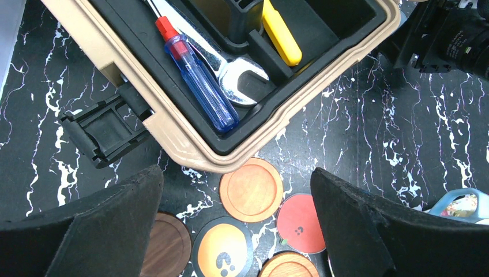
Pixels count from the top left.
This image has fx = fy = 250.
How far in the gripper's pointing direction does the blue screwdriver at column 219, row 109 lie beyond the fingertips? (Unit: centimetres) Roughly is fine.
Along the gripper's pointing direction, the blue screwdriver at column 219, row 109 lies ahead of the fingertips by 8 centimetres.
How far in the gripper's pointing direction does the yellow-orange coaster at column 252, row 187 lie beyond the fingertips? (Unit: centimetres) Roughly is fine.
Along the gripper's pointing direction, the yellow-orange coaster at column 252, row 187 lies ahead of the fingertips by 9 centimetres.
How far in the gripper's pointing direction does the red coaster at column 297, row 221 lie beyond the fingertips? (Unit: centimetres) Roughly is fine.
Along the gripper's pointing direction, the red coaster at column 297, row 221 lies ahead of the fingertips by 6 centimetres.
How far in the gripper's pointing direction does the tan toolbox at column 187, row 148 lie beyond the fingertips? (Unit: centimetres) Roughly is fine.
Along the gripper's pointing direction, the tan toolbox at column 187, row 148 lies ahead of the fingertips by 3 centimetres.
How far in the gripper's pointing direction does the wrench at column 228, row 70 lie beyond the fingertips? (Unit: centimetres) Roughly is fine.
Along the gripper's pointing direction, the wrench at column 228, row 70 lies ahead of the fingertips by 12 centimetres.
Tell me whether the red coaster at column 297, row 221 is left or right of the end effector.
Measured against the claw, the red coaster at column 297, row 221 lies right.
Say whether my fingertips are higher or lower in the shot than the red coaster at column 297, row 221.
The fingertips are higher in the shot.
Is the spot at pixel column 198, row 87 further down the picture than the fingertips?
No.
